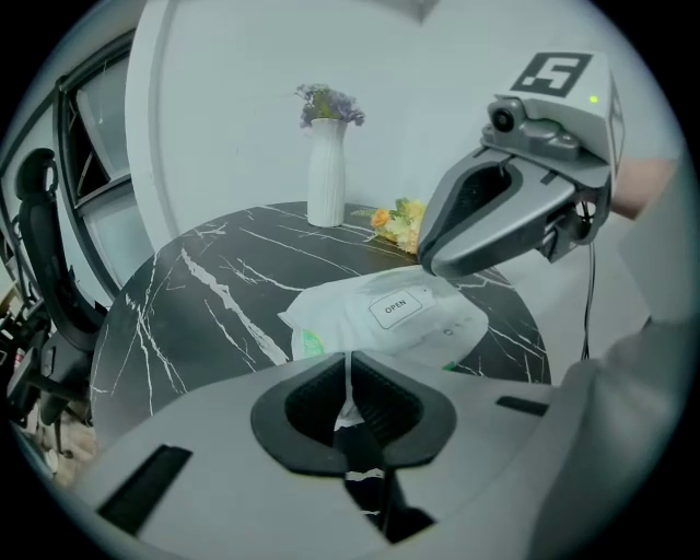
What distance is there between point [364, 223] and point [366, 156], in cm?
around 34.4cm
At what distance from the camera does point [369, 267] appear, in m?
around 0.273m
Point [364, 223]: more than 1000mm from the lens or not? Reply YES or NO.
NO
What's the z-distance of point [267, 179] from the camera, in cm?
around 49.8cm
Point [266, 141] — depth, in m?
around 0.421m
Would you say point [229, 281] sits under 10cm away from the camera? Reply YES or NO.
NO
